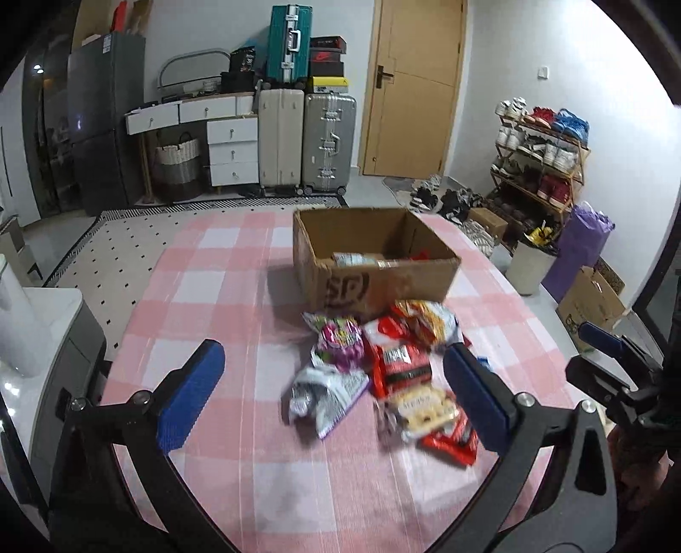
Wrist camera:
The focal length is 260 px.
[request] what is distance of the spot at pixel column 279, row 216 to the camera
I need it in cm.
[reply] about 73.6 centimeters
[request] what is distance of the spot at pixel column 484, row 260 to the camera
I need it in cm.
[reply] about 67.9 centimeters
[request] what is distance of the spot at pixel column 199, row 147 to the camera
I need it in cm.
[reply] about 185.1 centimeters
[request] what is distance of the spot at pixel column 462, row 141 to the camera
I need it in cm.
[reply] about 251.8 centimeters
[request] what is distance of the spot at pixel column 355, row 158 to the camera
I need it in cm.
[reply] about 262.9 centimeters
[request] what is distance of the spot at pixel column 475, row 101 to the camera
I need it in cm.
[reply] about 215.7 centimeters
